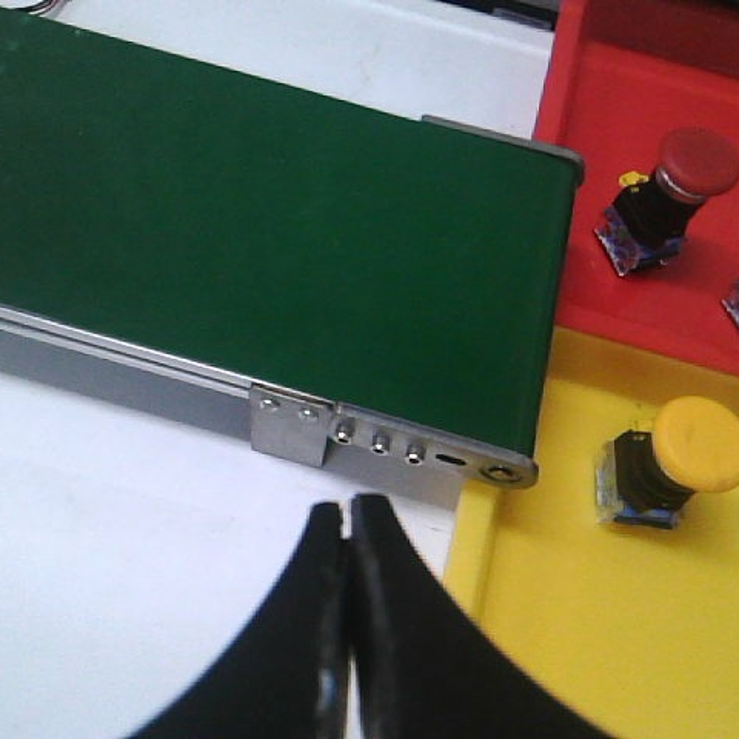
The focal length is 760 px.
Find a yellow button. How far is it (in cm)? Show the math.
Position in the image: (702, 445)
Edge pixels: (701, 397), (701, 491)
Apparent size = 491 - 397 = 94 px
True size: about 3.6 cm
Distance = focal length * true size / apparent size = 760 * 3.6 / 94 = 29.1 cm
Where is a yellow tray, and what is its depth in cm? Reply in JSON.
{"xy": [681, 631], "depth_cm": 32.4}
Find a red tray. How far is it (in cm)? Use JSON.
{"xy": [641, 68], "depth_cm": 47.9}
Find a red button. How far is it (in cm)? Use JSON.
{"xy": [702, 162], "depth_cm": 34.4}
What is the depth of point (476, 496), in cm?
31.2
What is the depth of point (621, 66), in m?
0.48
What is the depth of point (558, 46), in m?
0.44
